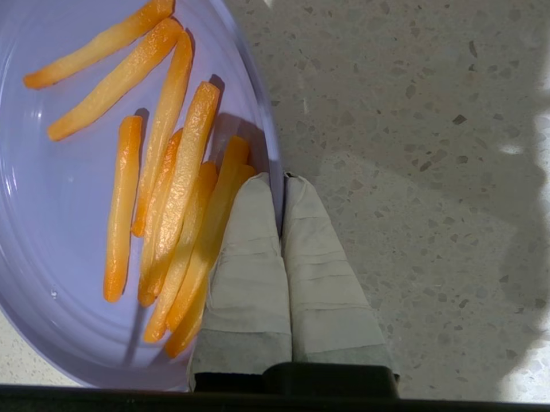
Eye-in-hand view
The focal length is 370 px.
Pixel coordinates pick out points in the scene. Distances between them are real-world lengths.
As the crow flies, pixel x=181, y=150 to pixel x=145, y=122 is 2.8 cm.
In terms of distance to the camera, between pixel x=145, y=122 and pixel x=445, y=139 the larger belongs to pixel x=145, y=122.
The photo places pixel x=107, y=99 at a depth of 15.5 cm.
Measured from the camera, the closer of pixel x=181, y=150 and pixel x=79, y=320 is pixel x=181, y=150.
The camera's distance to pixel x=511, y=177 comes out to 13.1 cm.
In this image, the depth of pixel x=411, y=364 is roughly 15.7 cm.
